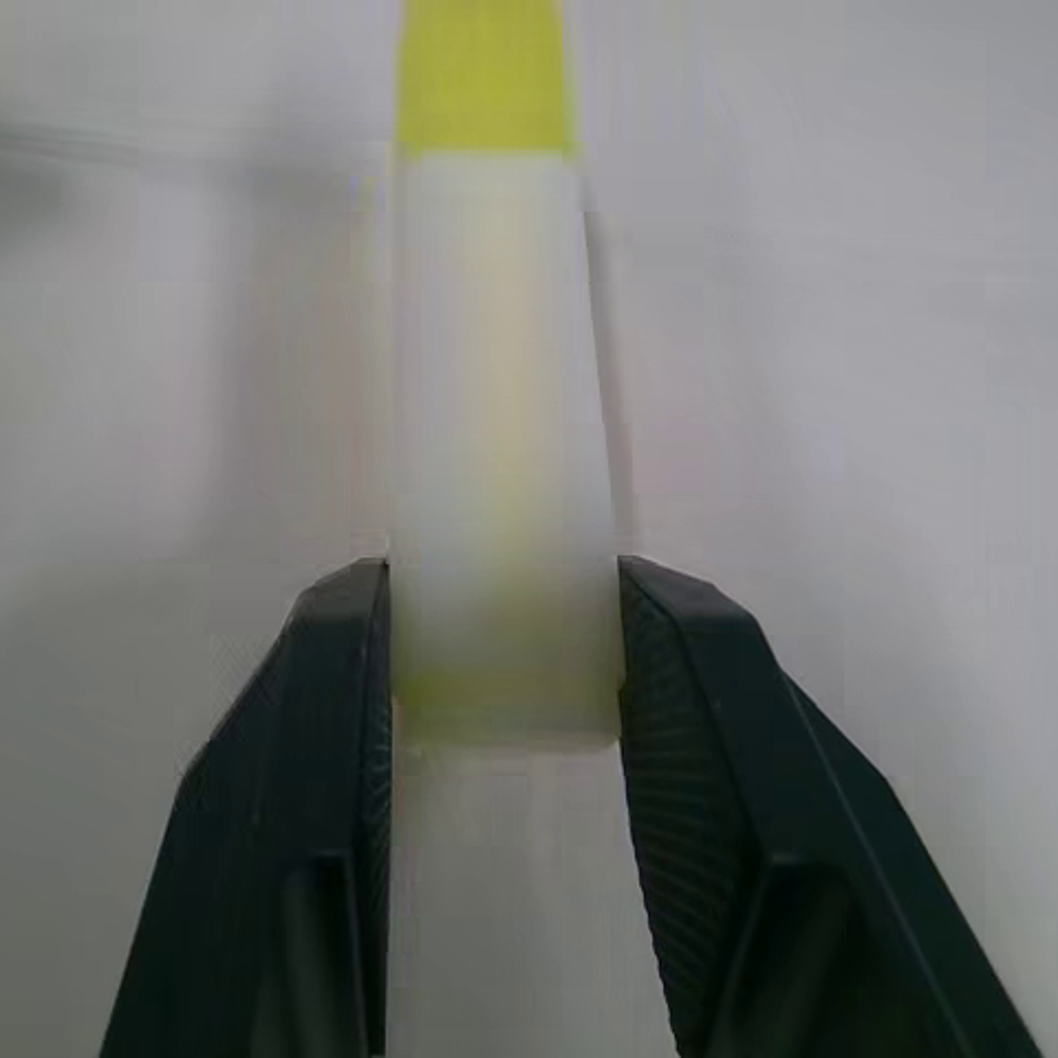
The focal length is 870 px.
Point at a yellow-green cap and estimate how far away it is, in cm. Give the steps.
Location: (481, 60)
Edge pixels: (400, 77), (563, 77)
Size in pixels = 563 - 400 = 163 px
True size ≈ 2.1 cm
Depth = focal length * true size / size in pixels = 870 * 2.1 / 163 = 11.2 cm
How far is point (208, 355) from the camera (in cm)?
13.7
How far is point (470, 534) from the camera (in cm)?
9.0
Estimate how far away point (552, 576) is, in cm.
8.8
